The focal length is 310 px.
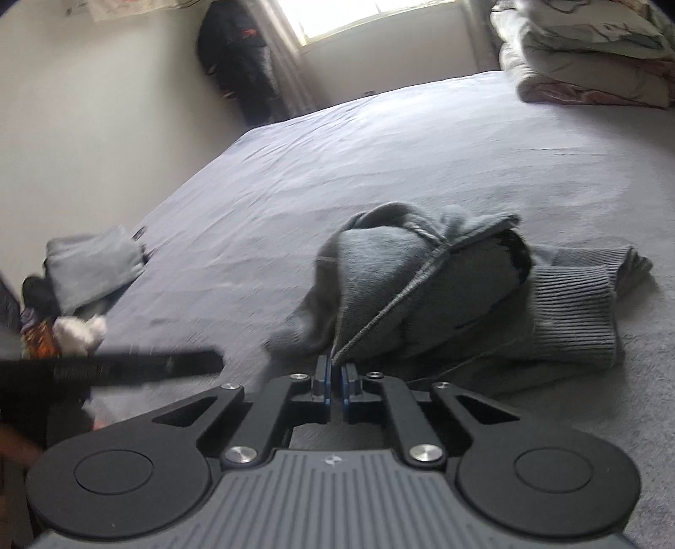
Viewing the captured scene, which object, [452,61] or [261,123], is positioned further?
[261,123]

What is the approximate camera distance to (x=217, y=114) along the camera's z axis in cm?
208.1

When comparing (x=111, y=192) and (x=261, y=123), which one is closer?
(x=111, y=192)

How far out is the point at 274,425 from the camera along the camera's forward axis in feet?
0.226

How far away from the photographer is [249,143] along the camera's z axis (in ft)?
4.565

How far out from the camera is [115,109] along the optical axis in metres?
1.400

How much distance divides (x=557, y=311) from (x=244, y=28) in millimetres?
2568

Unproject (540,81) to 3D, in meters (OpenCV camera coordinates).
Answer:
(0.508, -0.506, 0.530)

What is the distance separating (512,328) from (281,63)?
255.9 cm

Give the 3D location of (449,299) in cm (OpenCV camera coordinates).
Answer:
(6.8, 0.8, 17.8)

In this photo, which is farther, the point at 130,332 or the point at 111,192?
the point at 111,192

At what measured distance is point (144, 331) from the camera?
0.425 meters

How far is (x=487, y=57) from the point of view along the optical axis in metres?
1.529

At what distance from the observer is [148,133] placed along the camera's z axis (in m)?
1.637

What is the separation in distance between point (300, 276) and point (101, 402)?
34.2 centimetres

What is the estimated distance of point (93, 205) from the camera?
1392 millimetres

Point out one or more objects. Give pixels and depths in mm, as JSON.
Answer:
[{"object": "sweater", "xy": [422, 287], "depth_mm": 164}, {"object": "ribbed cuff", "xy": [574, 317], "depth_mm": 165}, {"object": "dark coat", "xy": [241, 55], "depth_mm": 1787}, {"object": "light folded garment", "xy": [93, 266], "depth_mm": 579}]

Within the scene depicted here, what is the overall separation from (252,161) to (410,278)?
40.94 inches
